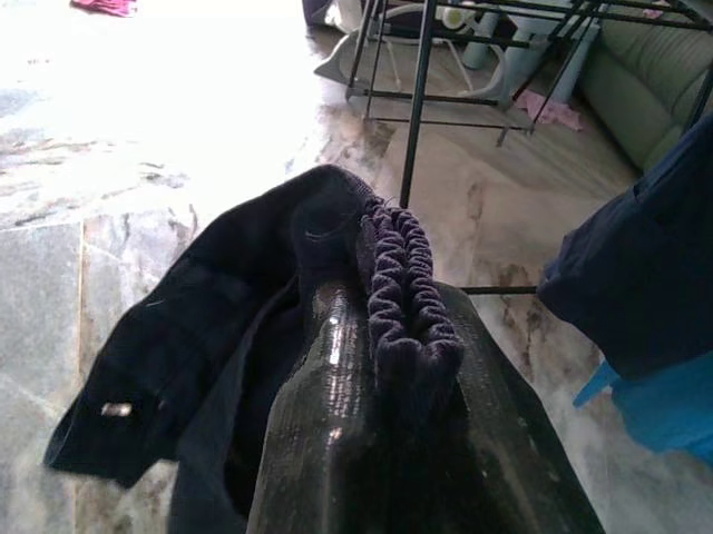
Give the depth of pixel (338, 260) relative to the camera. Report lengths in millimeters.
85 mm

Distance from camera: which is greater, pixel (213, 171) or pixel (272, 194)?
Pixel (213, 171)

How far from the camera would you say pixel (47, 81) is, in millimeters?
1198 mm

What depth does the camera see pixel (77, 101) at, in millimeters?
1166 mm

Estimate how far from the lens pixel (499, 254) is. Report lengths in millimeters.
1052 mm

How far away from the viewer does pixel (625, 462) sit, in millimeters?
793 mm

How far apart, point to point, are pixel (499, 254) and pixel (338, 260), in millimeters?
1022 mm

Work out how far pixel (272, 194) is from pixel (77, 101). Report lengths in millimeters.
1317 mm

